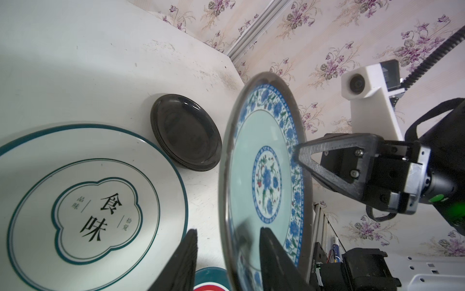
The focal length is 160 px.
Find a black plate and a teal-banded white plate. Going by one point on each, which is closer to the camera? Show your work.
Black plate: at (186, 133), depth ≈ 30.6 cm
Teal-banded white plate: at (94, 198), depth ≈ 16.6 cm
Depths: 16.6 < 30.6
Closer to the camera: teal-banded white plate
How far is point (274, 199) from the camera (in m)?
0.138
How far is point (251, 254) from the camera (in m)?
0.096
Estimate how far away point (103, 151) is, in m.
0.189
